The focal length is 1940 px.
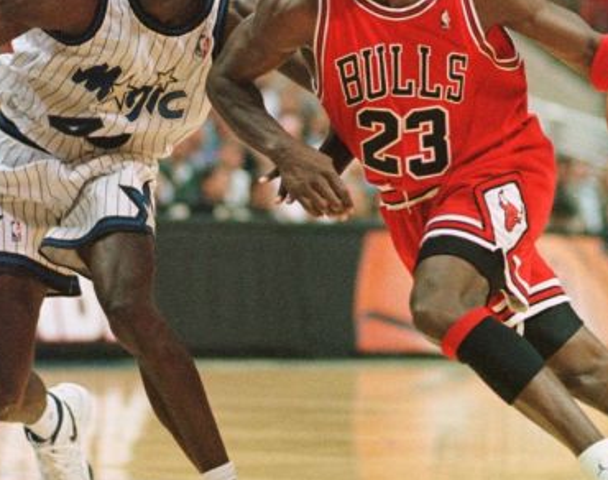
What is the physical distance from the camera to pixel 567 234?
17047 millimetres

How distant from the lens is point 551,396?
16.9 ft

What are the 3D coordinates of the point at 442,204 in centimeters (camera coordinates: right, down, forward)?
(41, -10, 565)

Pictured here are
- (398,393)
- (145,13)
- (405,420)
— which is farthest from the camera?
(398,393)

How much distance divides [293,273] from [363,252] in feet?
2.14

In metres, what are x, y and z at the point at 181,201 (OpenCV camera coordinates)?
(-0.99, -0.31, 15.69)

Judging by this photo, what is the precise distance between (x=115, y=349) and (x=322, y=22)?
9.60 metres

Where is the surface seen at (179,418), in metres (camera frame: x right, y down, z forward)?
(-0.37, 0.53, 5.74)

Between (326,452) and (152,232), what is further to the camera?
(326,452)

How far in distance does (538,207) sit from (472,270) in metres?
0.39

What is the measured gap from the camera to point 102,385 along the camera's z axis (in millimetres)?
13107

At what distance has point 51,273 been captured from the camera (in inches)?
249

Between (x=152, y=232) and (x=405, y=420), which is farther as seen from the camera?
(x=405, y=420)

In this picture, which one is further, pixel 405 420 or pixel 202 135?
pixel 202 135

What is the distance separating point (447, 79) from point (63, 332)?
30.8 ft

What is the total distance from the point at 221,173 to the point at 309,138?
3.76 ft

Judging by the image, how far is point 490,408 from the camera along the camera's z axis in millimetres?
12147

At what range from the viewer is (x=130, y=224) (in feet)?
19.3

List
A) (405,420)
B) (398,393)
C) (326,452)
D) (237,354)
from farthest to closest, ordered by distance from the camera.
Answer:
1. (237,354)
2. (398,393)
3. (405,420)
4. (326,452)

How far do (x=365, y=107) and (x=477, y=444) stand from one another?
4.23 metres

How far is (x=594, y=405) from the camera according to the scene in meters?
5.56

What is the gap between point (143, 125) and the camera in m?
6.15

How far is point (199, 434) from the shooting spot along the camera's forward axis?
225 inches
